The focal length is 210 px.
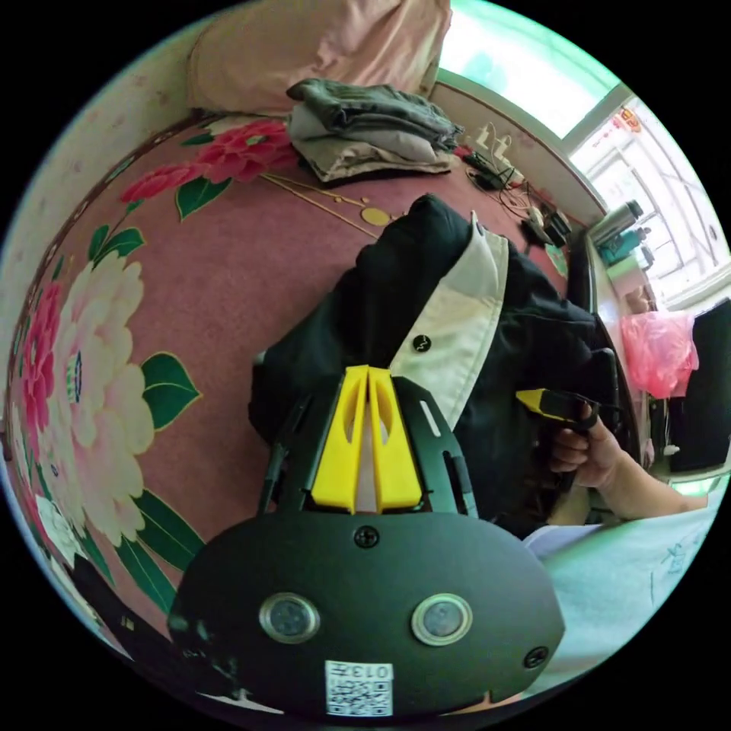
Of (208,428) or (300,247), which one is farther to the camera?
(300,247)

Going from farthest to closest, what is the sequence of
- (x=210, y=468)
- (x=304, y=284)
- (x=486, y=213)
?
(x=486, y=213) → (x=304, y=284) → (x=210, y=468)

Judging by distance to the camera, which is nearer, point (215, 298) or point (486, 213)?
point (215, 298)

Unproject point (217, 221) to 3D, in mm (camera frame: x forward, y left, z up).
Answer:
(356, 356, 355)

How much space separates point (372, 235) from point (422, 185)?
32.0 cm

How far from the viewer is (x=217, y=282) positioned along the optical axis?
0.334 meters

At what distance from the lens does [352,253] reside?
15.76 inches

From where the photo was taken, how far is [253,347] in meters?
0.327

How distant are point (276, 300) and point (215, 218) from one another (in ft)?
1.041

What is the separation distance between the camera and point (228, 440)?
0.290 meters

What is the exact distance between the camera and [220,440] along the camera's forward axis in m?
0.286

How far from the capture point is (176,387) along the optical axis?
11.17 inches

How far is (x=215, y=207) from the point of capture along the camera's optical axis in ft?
1.187

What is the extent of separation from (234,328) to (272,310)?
7.4 centimetres

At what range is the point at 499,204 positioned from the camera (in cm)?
58.6

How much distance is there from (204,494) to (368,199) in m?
0.722

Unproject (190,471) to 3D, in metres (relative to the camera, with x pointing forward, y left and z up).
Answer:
(0.262, 0.297, -0.168)

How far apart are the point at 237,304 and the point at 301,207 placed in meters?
0.283

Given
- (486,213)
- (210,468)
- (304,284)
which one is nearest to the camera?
(210,468)

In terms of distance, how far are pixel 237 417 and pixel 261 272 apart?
0.267 metres

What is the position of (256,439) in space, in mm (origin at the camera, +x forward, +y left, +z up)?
(301, 174, -107)

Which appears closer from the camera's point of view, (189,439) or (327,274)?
(189,439)

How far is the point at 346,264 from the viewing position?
39.3 cm
